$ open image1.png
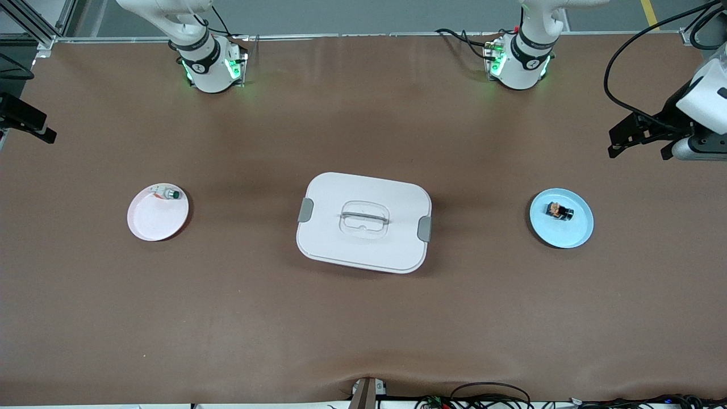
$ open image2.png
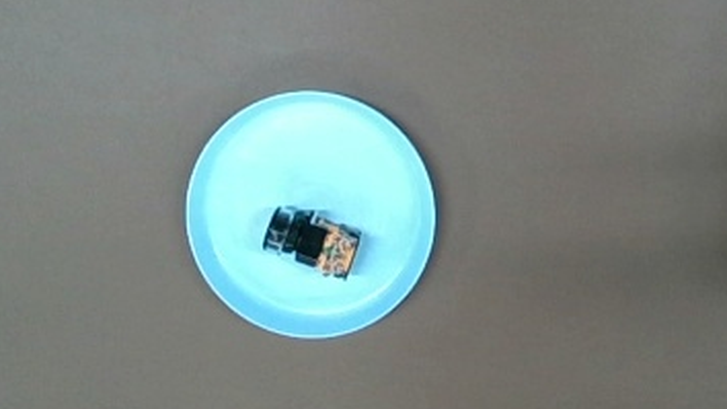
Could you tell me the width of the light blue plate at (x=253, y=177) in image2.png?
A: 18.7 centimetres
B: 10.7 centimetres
A: 18.7 centimetres
